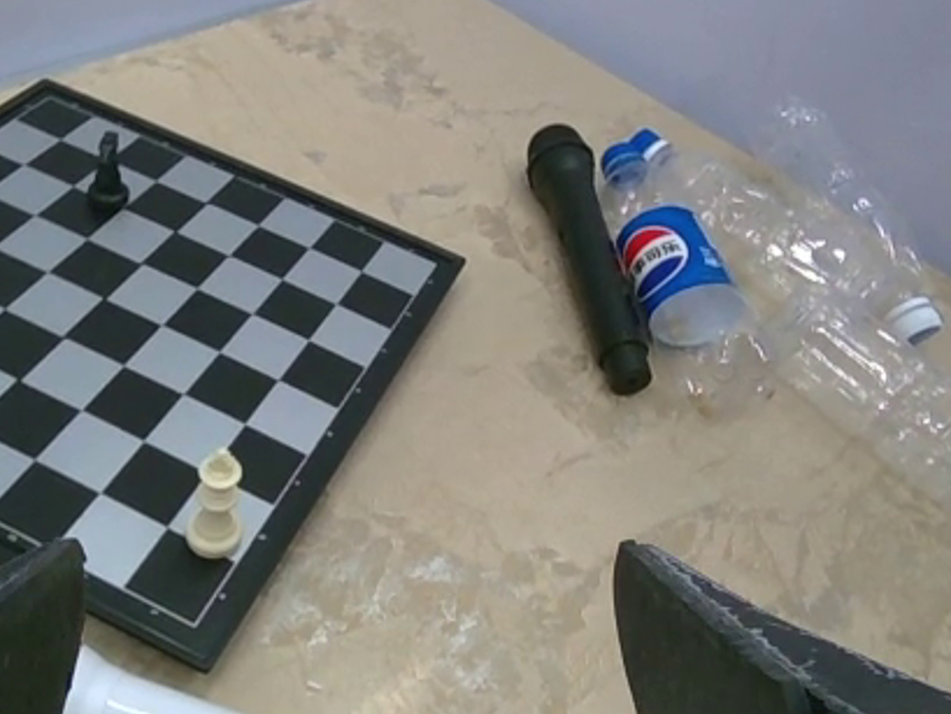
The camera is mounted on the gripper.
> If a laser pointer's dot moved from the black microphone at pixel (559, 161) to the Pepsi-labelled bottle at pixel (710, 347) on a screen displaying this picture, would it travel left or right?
right
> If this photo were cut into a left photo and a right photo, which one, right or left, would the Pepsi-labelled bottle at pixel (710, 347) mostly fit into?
right
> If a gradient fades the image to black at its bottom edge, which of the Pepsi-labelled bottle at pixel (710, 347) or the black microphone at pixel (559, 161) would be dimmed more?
the Pepsi-labelled bottle
